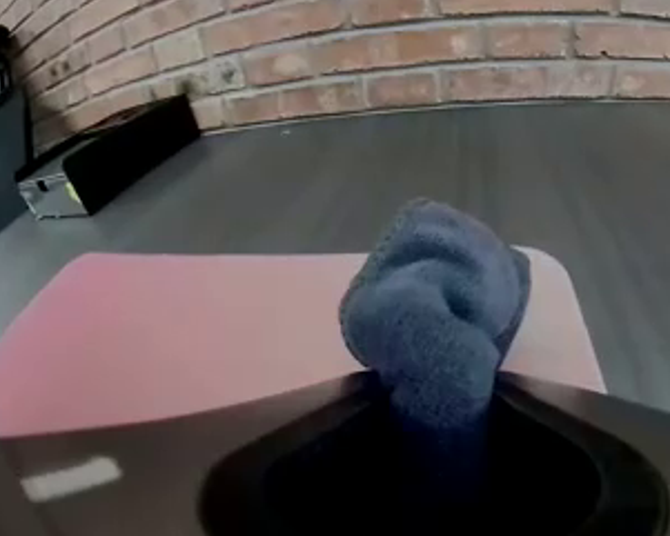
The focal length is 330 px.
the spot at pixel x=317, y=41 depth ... 0.42 m.
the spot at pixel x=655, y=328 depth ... 0.12 m.
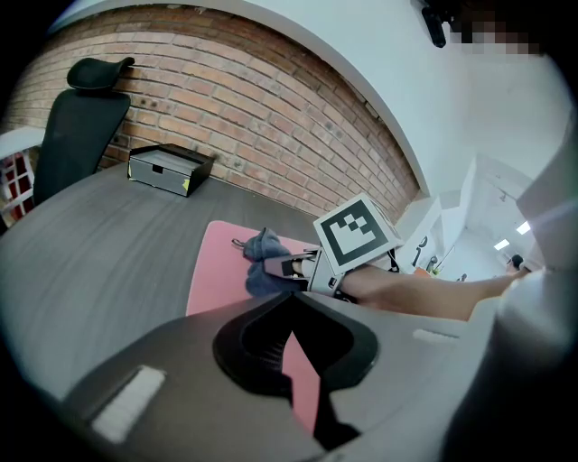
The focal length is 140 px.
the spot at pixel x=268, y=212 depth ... 0.51 m.
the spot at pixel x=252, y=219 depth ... 0.40 m.
